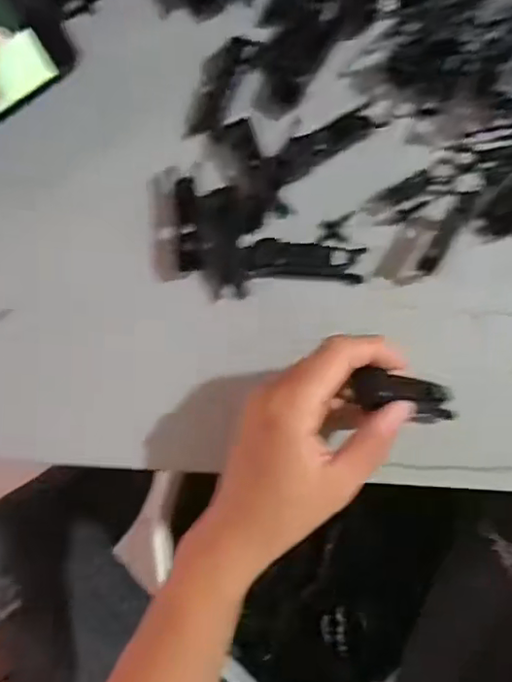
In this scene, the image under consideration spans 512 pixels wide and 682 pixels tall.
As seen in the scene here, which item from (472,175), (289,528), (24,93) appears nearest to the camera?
(289,528)

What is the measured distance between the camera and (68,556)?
48.5 cm

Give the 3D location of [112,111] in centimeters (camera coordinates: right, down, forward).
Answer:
(-9.9, -15.2, 41.5)

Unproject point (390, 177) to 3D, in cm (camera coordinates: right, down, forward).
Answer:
(7.6, -9.2, 36.3)

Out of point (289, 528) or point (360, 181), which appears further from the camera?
point (360, 181)

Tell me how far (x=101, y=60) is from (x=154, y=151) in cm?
6.3

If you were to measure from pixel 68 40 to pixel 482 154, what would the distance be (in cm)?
26.3

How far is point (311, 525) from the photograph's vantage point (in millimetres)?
286

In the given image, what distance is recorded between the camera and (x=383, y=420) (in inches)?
11.50

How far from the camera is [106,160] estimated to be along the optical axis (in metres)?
0.418

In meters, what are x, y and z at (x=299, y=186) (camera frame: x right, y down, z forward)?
(0.024, -0.088, 0.363)

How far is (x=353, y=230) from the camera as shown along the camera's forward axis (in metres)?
0.356

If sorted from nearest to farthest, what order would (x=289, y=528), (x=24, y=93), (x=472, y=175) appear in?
1. (x=289, y=528)
2. (x=472, y=175)
3. (x=24, y=93)

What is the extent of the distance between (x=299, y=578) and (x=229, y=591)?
25.0 centimetres

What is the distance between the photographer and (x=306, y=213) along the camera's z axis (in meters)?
0.360

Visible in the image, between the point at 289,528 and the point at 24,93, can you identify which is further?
the point at 24,93

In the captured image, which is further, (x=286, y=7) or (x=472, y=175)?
(x=286, y=7)

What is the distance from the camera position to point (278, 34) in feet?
1.272

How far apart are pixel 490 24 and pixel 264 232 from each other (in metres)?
0.161

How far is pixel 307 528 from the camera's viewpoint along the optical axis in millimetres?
286

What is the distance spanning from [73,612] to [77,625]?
1.1 cm

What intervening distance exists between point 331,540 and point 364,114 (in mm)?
346

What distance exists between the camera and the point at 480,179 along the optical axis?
0.352 meters
